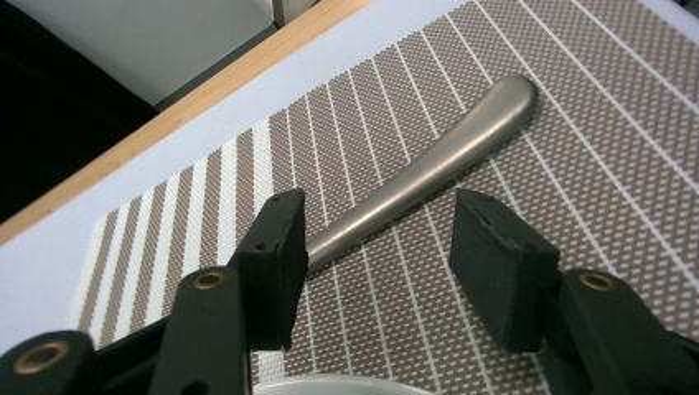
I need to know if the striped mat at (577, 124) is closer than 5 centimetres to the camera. no
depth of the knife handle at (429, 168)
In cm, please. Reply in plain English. Estimated at 12.3 centimetres.
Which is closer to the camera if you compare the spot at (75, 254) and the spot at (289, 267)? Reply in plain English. It looks like the spot at (289, 267) is nearer.
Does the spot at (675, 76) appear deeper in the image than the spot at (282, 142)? no
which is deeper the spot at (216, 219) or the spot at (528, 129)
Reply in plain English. the spot at (216, 219)
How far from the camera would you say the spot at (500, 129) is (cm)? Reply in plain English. 11.7 centimetres or so.
